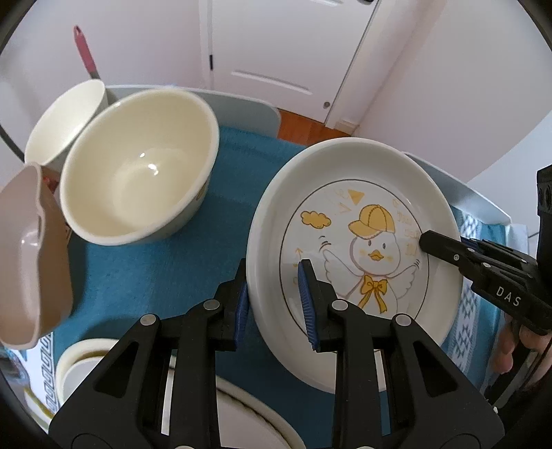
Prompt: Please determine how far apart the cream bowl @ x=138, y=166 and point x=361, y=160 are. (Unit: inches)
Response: 7.2 inches

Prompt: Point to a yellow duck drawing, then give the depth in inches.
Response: x=355, y=256, 5.8 inches

